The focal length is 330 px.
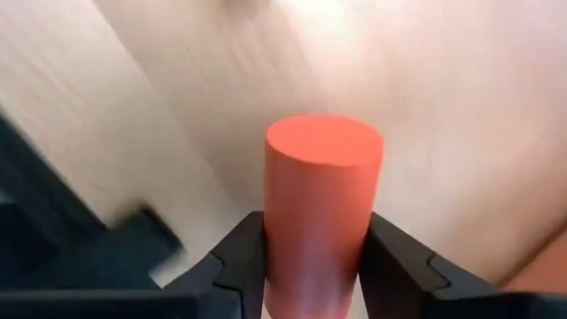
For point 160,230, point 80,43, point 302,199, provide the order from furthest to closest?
1. point 160,230
2. point 80,43
3. point 302,199

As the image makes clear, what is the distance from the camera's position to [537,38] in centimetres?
11.3

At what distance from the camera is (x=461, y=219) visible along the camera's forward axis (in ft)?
0.439

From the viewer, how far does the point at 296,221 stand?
0.257 ft

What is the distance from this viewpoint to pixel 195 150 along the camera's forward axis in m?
0.111

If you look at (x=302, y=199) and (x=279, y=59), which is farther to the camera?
(x=279, y=59)

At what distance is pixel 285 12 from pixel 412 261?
78 mm

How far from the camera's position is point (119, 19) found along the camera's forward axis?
96 mm

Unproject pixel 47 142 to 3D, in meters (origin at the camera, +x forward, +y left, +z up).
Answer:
(0.104, 0.075, 0.005)

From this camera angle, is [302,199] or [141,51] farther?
[141,51]

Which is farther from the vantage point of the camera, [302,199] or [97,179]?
[97,179]

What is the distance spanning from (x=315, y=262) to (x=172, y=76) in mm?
70

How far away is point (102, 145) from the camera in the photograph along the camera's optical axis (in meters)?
0.107

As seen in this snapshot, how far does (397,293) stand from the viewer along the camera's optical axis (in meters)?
0.072

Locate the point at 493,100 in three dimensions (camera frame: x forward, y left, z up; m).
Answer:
(0.119, -0.075, 0.021)

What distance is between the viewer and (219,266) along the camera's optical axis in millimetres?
68

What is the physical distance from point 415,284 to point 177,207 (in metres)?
0.083

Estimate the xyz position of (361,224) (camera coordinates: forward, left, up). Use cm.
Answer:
(8.1, -1.9, -1.6)

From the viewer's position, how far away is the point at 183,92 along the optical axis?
105 mm

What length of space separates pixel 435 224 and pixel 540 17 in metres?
0.081

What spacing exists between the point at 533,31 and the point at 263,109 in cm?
9.5

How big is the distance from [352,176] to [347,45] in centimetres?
5.3

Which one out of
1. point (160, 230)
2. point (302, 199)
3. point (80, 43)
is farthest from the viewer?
point (160, 230)
